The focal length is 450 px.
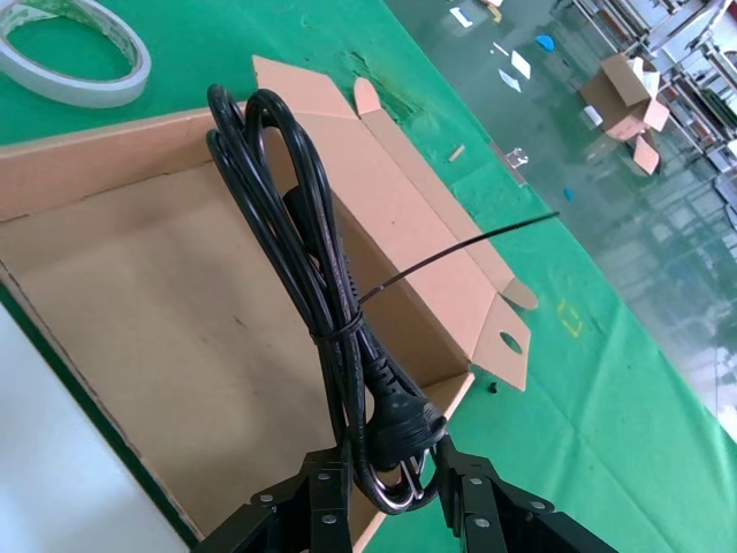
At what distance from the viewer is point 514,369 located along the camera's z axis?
1.143ft

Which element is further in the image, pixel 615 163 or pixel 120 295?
pixel 615 163

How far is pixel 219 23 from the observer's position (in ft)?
1.367

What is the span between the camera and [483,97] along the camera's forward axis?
286.3 centimetres

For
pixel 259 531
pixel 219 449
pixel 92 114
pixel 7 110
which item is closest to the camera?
pixel 259 531

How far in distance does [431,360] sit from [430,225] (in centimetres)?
15.2

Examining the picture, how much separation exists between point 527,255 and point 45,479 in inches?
19.45

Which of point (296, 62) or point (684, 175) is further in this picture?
point (684, 175)

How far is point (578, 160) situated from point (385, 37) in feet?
10.500

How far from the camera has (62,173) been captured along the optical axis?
0.233 metres

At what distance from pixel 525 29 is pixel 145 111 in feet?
15.156

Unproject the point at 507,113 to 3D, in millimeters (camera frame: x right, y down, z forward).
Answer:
(901, -1096, 2971)

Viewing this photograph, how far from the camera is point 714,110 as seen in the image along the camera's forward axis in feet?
17.710

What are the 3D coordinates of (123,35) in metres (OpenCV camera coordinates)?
(-0.181, -0.178, 0.326)

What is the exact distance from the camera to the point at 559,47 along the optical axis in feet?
14.532

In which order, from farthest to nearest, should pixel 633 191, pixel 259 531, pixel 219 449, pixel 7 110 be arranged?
pixel 633 191, pixel 7 110, pixel 219 449, pixel 259 531

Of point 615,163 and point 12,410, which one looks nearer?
point 12,410

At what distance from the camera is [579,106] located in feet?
13.083

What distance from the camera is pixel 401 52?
606 millimetres

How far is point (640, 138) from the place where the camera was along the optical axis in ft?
13.623

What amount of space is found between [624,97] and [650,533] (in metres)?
4.096

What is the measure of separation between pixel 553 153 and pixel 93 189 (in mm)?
3300

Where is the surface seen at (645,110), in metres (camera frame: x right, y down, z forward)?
(2.224, -1.372, 3.619)
